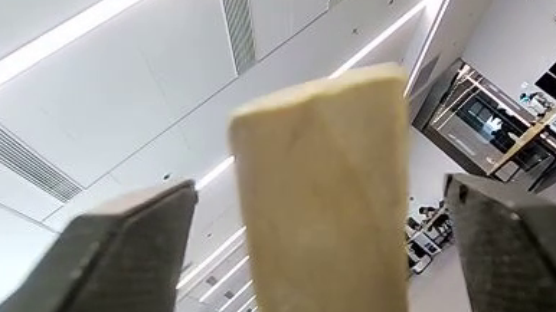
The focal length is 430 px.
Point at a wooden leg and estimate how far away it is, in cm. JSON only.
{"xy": [319, 147], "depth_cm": 8.0}
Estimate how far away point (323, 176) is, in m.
0.082
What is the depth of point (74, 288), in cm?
6.3
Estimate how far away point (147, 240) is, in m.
0.081
